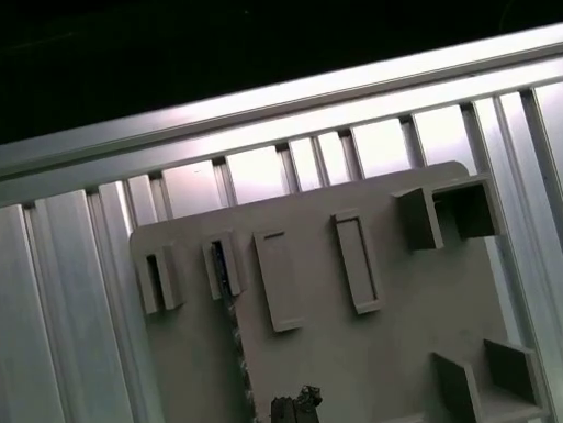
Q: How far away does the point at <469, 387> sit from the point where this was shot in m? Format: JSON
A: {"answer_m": 0.217}
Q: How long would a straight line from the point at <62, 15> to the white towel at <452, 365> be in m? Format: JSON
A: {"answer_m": null}
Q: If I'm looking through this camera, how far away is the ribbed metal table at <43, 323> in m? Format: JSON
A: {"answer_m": 0.246}
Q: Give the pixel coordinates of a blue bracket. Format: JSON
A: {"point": null}
